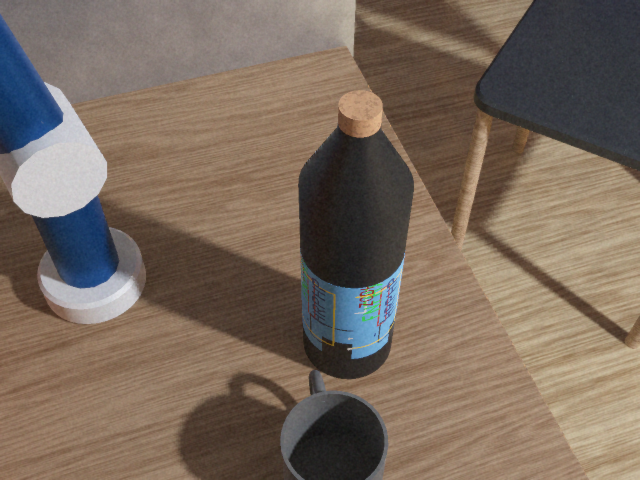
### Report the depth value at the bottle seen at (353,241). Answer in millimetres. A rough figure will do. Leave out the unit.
571

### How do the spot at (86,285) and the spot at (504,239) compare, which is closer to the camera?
spot at (86,285)

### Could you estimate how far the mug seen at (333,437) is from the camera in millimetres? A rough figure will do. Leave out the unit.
702

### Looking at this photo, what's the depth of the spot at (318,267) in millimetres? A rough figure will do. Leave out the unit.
615

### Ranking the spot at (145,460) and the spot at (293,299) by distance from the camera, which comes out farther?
spot at (293,299)

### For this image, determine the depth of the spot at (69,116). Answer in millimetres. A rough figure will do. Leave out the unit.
640

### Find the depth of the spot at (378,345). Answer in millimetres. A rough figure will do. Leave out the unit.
709

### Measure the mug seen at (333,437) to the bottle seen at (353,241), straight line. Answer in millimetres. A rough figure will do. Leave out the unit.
221

